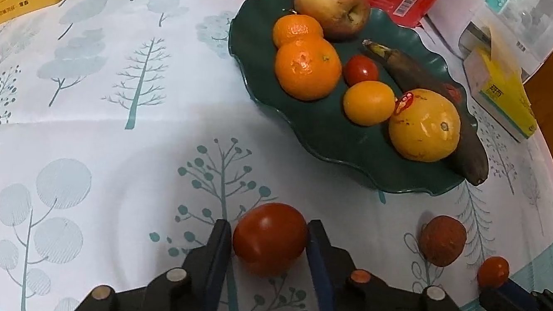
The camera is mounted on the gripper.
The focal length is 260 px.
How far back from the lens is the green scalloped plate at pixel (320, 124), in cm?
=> roughly 16.4 cm
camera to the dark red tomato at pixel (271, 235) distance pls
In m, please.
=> roughly 0.108 m
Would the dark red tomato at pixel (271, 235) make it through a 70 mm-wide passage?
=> yes
